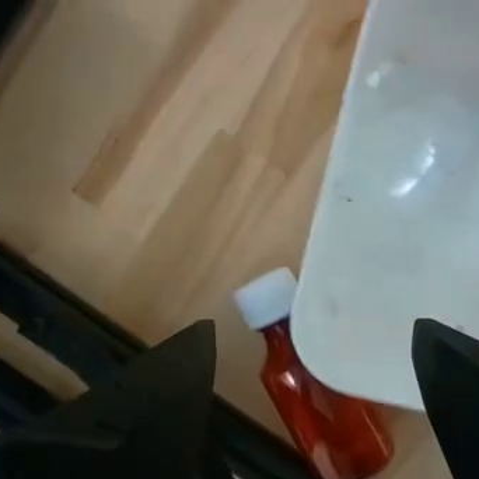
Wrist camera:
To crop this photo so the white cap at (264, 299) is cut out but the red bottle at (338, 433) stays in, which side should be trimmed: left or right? Left
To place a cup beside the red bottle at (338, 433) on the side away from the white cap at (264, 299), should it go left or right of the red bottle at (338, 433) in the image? Right
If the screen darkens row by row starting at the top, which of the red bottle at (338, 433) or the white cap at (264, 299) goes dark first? The white cap
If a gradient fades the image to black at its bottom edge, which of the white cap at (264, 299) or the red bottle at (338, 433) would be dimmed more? The red bottle
